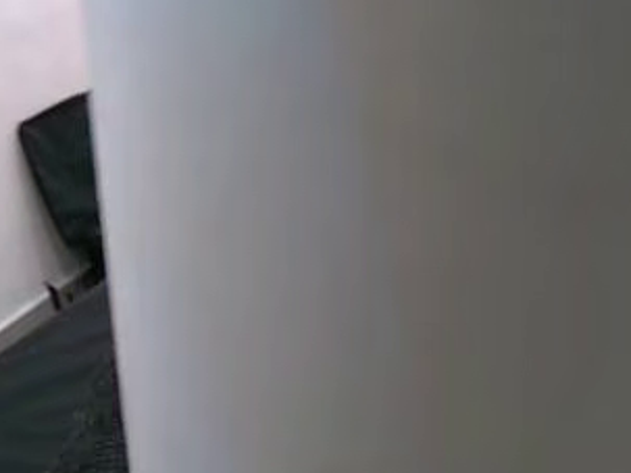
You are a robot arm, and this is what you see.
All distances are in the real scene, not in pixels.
[INFO] the spot at [525, 359] ↔ the spot at [438, 363] distance: 0.5 cm
[INFO] lens-to-spot at [225, 19] distance: 4.7 cm
[INFO] the spot at [525, 388] depth: 5.1 cm
[INFO] the spot at [438, 363] depth from viewpoint: 5.1 cm
[INFO] the spot at [155, 155] camera depth: 5.2 cm
[INFO] depth reading for the spot at [525, 359]: 5.1 cm
[INFO] the spot at [498, 440] depth (from camera): 5.3 cm
[INFO] camera-to-spot at [125, 349] distance: 6.0 cm
